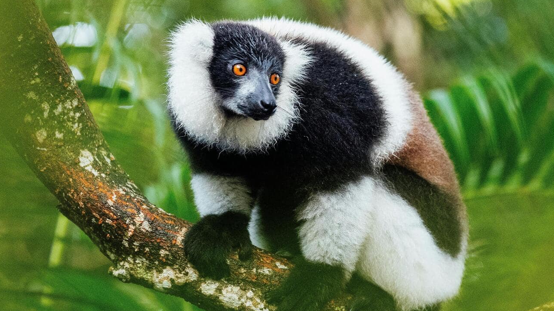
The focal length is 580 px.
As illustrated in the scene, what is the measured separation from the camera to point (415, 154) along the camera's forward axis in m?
3.63

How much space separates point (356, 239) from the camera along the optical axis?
3.07 meters

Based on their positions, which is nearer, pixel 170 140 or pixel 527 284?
pixel 527 284

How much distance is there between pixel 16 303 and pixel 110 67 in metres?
2.60

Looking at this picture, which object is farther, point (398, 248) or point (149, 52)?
point (149, 52)

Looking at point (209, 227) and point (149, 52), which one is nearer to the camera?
point (209, 227)

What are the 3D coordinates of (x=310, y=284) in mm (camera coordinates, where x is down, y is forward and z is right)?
(643, 2914, 167)

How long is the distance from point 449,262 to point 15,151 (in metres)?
2.50

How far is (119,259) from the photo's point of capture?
9.11 ft

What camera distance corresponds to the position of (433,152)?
376 cm

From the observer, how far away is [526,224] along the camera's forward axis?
3590 millimetres

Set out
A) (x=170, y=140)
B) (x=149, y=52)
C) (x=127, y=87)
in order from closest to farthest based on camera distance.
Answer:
(x=127, y=87) → (x=170, y=140) → (x=149, y=52)

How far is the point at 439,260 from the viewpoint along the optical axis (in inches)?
137

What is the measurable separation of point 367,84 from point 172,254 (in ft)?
4.98

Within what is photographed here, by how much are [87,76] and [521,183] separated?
298 cm

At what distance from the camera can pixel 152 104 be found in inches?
152

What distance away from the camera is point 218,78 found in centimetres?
344

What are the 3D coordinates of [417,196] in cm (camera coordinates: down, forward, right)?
(25, 347, 84)

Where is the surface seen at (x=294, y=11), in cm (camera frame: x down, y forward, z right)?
(-225, 906, 28)

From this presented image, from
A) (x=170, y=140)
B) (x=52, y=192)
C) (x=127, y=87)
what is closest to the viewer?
(x=52, y=192)

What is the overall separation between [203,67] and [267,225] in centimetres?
107

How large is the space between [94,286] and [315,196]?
4.63ft

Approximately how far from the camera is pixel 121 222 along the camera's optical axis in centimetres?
275
